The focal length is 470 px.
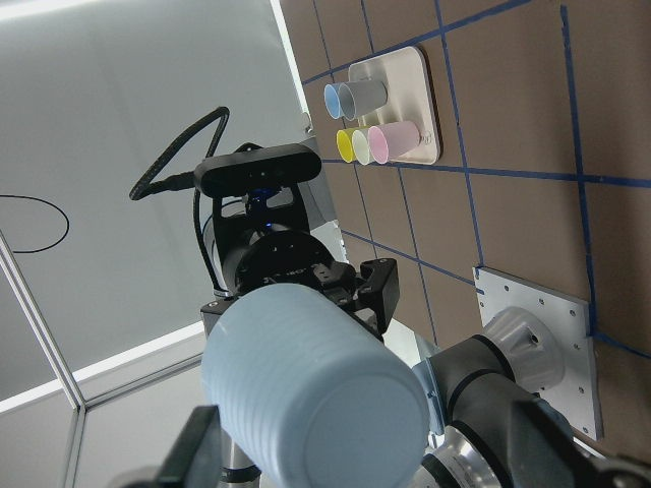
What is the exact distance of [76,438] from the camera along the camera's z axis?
1.226 metres

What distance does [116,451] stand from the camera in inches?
47.70

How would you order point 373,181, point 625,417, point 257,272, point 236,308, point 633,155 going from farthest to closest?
1. point 373,181
2. point 625,417
3. point 633,155
4. point 257,272
5. point 236,308

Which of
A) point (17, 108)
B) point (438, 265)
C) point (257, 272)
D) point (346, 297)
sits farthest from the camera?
point (17, 108)

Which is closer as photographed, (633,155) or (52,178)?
(633,155)

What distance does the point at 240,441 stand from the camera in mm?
190

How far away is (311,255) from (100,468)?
3.796 ft

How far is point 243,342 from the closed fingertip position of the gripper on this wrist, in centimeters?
6.0

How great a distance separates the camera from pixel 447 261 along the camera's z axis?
3.358 feet

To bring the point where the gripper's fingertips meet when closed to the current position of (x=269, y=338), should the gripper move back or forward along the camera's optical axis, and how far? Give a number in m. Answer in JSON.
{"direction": "forward", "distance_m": 0.028}

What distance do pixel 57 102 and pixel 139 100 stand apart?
344mm

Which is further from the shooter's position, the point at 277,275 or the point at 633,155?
the point at 633,155

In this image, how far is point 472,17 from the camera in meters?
0.706

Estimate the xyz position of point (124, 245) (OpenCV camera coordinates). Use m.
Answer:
(-0.992, 0.007, 2.313)

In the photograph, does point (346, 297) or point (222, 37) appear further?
point (222, 37)

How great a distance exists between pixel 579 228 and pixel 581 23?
267 millimetres

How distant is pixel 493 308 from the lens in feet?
2.974

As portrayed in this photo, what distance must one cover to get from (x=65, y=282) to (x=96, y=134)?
2.358 ft

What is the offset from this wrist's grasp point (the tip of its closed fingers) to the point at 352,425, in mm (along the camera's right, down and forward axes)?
(-3, 9, 14)

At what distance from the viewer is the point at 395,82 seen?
95.5 centimetres

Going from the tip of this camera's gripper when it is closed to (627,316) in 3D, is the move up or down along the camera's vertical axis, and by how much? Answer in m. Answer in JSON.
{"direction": "down", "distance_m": 0.041}

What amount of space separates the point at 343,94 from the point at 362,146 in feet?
0.397

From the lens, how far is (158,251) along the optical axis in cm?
237.2

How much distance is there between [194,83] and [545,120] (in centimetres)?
196.2

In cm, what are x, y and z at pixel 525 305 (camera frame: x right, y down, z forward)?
(34.1, 10.6, 81.6)

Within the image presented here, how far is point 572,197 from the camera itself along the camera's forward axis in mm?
655

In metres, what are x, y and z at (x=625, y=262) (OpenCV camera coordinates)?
(0.386, 0.024, 0.612)
